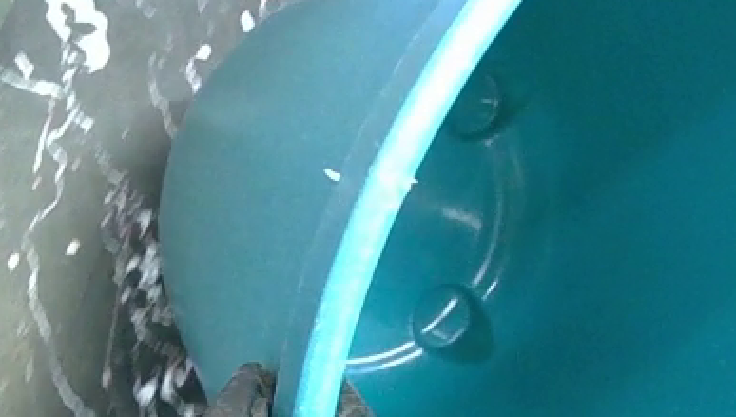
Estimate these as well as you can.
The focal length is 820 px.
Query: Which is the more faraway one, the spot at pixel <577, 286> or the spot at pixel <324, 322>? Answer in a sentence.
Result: From the camera's viewpoint, the farther of the spot at pixel <577, 286> and the spot at pixel <324, 322> is the spot at pixel <577, 286>.
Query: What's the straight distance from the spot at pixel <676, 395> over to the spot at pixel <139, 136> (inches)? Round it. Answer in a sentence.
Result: Measured point to point, the spot at pixel <676, 395> and the spot at pixel <139, 136> are 11 inches apart.
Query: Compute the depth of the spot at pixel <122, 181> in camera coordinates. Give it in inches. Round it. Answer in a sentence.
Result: The spot at pixel <122, 181> is at a depth of 15 inches.
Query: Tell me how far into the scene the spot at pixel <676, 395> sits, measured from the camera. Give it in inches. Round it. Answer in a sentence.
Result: The spot at pixel <676, 395> appears at a camera distance of 10 inches.
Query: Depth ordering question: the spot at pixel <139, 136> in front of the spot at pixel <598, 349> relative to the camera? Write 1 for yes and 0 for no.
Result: 0
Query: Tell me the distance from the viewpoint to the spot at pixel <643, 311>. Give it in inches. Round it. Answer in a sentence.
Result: The distance between the lens and the spot at pixel <643, 311> is 10 inches.
